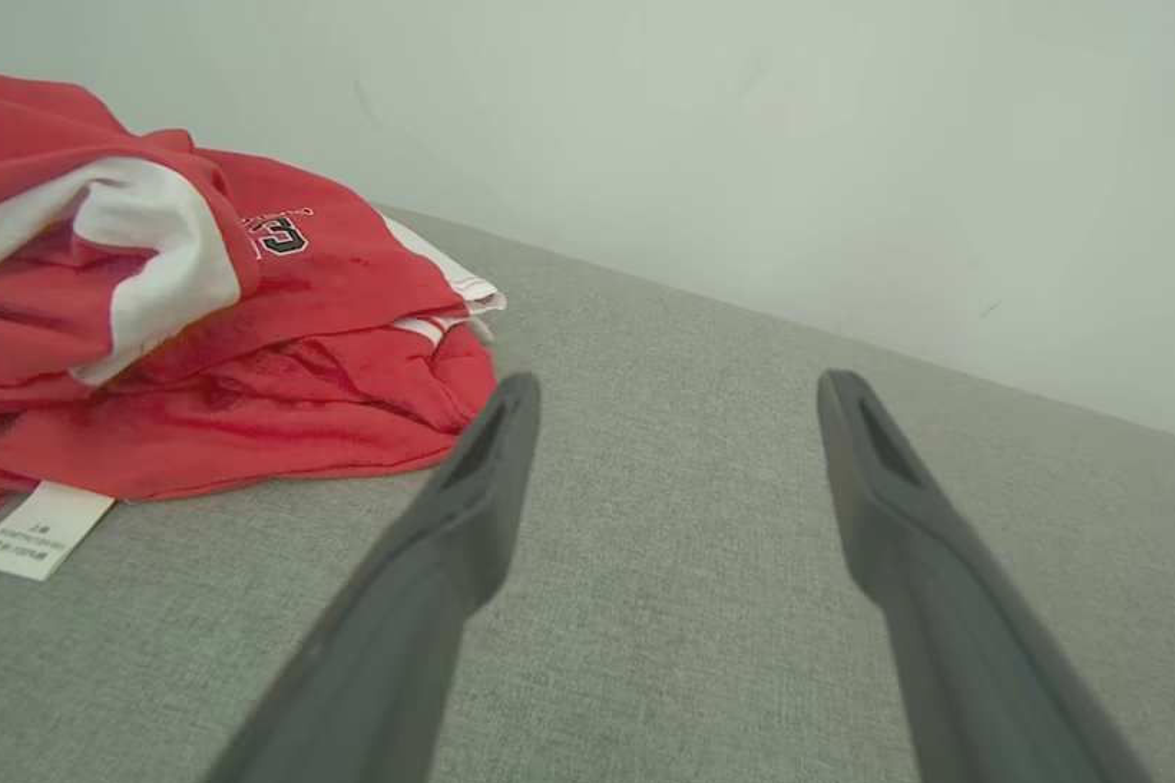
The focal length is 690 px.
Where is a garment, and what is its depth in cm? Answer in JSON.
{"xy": [118, 313], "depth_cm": 20.2}
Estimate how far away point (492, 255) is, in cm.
45.1
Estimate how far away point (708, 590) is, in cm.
25.5
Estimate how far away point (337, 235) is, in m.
0.307
